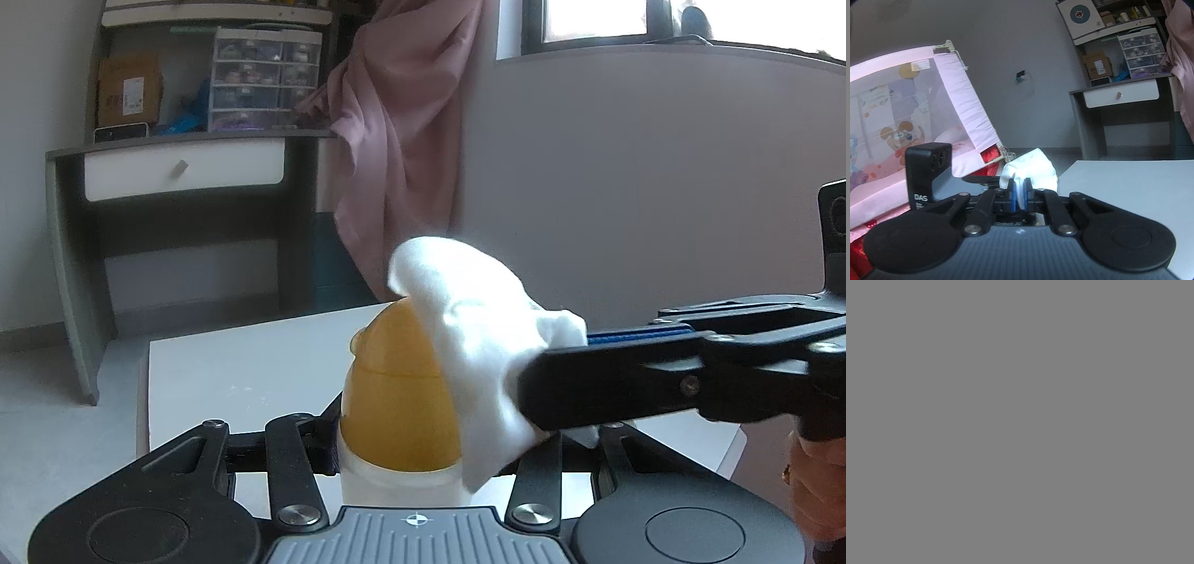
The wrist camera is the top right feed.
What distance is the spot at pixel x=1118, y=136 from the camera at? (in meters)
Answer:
1.398 m
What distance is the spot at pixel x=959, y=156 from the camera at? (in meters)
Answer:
0.632 m
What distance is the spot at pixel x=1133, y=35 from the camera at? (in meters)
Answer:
0.777 m
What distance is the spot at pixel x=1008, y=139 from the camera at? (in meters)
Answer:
2.753 m
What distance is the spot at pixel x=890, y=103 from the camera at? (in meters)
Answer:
0.473 m
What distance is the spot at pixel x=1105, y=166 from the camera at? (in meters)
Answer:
0.384 m
